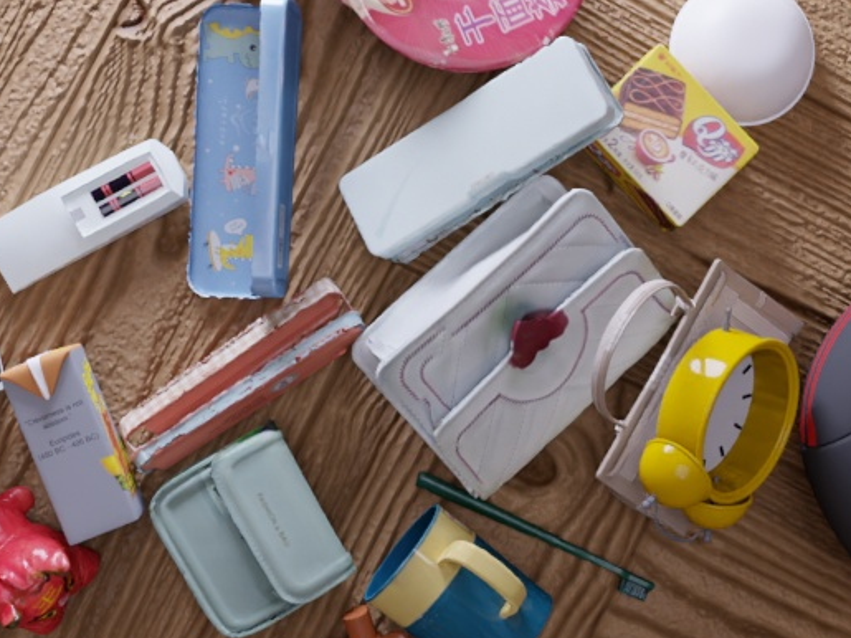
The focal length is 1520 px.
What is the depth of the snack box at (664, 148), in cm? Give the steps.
Edges: (612, 86), (717, 194)
Physical size ~ 10.7 cm
Size in the image = sqrt((717 - 612)**2 + (194 - 86)**2) = 151 px
Distance from the camera = focal length * physical size / size in the image = 1520 * 10.7 / 151 = 107.7 cm
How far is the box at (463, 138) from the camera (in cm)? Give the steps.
Edges: (358, 231), (601, 73)
Physical size ~ 19.9 cm
Size in the image = sqrt((601 - 358)**2 + (231 - 73)**2) = 290 px
Distance from the camera = focal length * physical size / size in the image = 1520 * 19.9 / 290 = 104.3 cm
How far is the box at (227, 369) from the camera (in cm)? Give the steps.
Edges: (131, 458), (353, 308)
Physical size ~ 18.6 cm
Size in the image = sqrt((353 - 131)**2 + (458 - 308)**2) = 268 px
Distance from the camera = focal length * physical size / size in the image = 1520 * 18.6 / 268 = 105.5 cm
